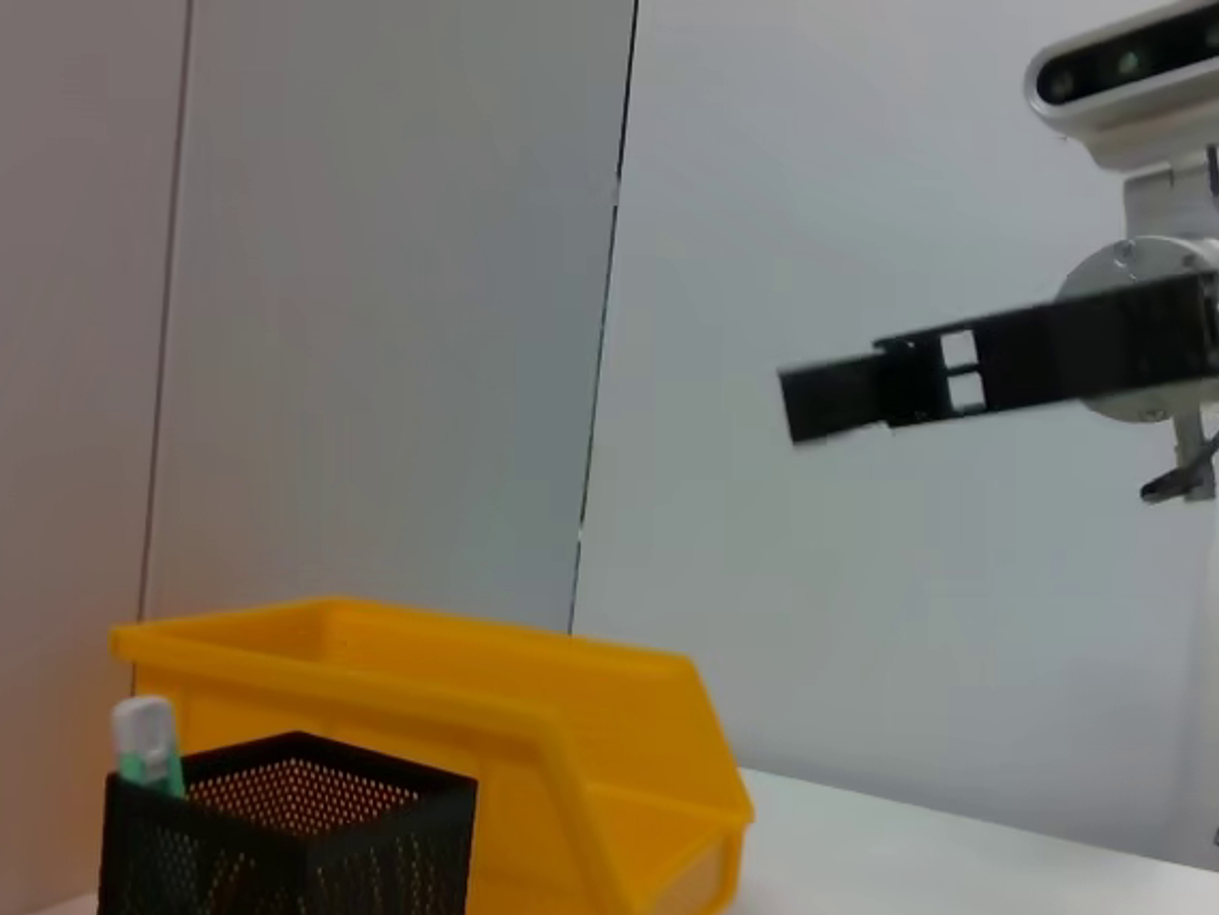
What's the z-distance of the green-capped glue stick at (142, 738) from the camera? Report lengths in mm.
349 millimetres
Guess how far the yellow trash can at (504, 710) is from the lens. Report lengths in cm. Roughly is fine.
43 centimetres
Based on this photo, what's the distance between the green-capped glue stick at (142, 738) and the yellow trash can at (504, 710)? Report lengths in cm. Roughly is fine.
12 centimetres
